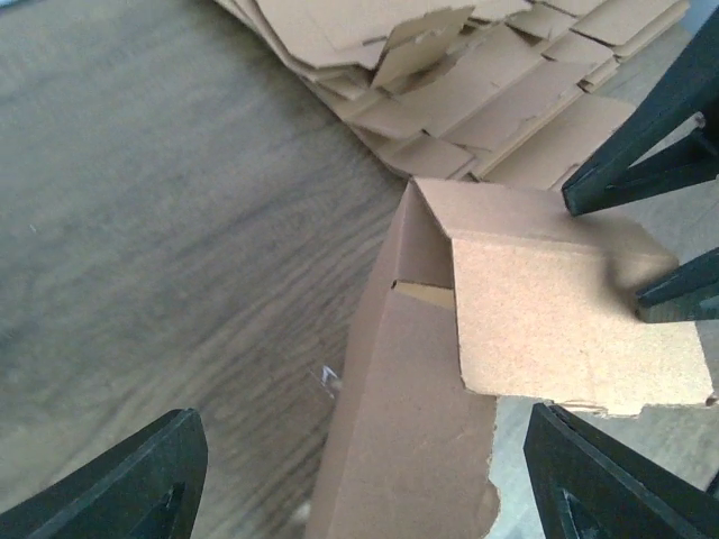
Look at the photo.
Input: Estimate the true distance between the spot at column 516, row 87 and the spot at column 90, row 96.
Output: 16 inches
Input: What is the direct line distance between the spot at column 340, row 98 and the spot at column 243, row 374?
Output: 10 inches
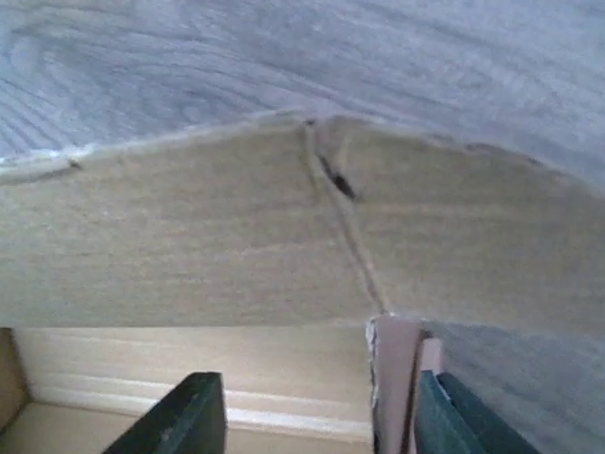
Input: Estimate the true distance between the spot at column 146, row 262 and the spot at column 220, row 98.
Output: 10 inches
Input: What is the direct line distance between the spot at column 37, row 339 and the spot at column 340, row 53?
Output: 8 inches
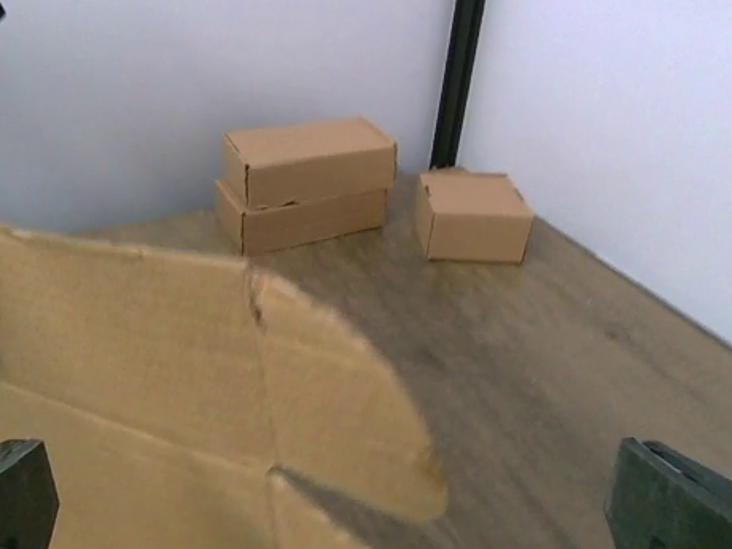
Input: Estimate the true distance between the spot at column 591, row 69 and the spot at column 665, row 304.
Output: 11 inches
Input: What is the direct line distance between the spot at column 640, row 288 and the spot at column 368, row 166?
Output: 13 inches
